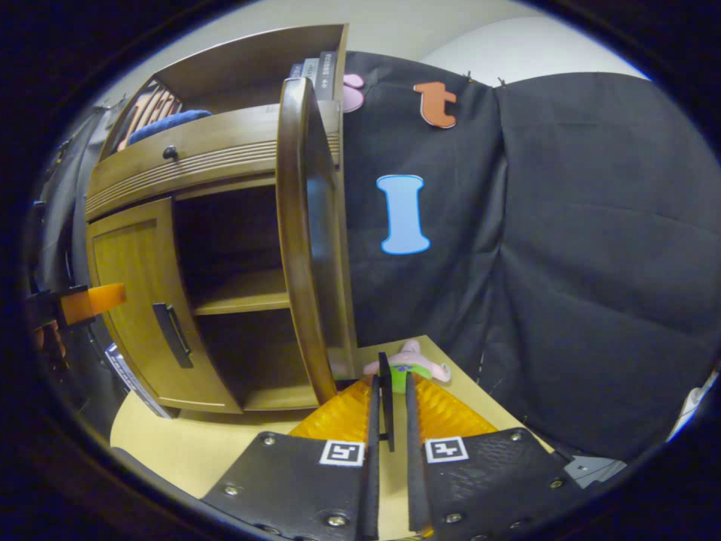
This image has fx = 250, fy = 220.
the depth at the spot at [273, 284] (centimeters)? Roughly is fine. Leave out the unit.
39
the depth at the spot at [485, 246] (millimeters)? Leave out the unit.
732
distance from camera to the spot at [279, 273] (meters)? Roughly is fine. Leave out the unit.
0.46
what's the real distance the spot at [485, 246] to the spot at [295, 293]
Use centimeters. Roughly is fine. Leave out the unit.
77
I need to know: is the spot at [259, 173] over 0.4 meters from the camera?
no
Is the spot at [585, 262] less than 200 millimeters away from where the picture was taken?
no
